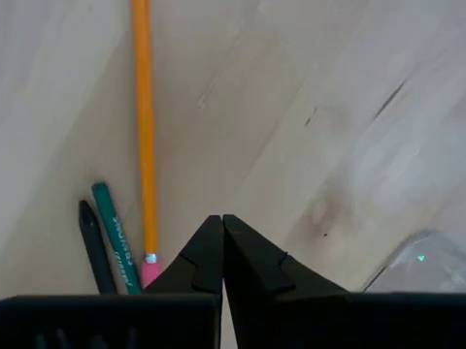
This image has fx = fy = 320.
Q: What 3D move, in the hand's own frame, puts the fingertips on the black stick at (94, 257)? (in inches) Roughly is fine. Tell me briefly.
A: Go 2 in left, 2 in down and 2 in forward.
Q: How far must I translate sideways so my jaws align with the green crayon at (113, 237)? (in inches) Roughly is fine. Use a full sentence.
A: Measured sideways from the fingers, the position of the green crayon at (113, 237) is 2 in left.
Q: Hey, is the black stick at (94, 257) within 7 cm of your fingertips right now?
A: No
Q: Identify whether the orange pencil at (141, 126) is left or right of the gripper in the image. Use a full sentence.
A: The orange pencil at (141, 126) is positioned to the gripper's left.
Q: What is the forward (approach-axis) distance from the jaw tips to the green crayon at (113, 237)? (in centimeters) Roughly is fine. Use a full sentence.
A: In the gripper's forward direction, the gap from the tips to the green crayon at (113, 237) measures 5 cm.
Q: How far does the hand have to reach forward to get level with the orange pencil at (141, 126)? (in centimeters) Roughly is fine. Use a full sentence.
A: The forward distance from the fingertips along the approach axis to the orange pencil at (141, 126) is 6 cm.
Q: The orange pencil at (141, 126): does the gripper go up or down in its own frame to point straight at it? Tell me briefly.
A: You'd move up.
